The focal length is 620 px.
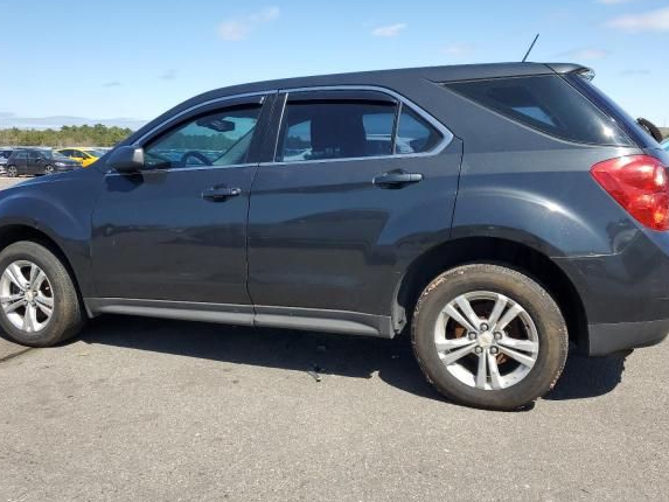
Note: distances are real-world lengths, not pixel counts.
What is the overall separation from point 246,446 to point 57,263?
7.25 ft

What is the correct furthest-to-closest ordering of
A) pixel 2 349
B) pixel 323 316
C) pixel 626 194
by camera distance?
pixel 2 349, pixel 323 316, pixel 626 194

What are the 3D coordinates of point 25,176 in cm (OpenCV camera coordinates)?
(-1641, -393, 3268)

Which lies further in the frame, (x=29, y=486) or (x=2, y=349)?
(x=2, y=349)

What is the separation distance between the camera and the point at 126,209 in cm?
405

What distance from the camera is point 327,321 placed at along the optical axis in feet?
11.9

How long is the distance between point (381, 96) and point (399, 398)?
1736 mm

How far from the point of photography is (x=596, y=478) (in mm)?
2678

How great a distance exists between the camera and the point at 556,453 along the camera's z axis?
9.51 feet

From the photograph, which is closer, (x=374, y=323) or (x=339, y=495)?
(x=339, y=495)

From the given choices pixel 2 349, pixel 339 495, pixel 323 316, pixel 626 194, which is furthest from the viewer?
pixel 2 349

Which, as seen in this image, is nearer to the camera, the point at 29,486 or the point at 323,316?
the point at 29,486

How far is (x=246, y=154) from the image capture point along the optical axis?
3846mm

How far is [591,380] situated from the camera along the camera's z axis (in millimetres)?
3816

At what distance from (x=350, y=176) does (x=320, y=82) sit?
70 centimetres

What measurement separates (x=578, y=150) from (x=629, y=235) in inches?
19.2

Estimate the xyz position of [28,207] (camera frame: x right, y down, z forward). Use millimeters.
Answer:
(-2160, -309, 4354)

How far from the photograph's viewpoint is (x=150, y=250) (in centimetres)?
398

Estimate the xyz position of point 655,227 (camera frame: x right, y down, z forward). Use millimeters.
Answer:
(1580, -118, 3081)

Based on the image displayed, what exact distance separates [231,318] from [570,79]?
2369 millimetres

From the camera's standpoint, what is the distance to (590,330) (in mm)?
3194

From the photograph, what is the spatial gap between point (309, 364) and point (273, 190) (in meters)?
1.21

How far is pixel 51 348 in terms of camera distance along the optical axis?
449 cm
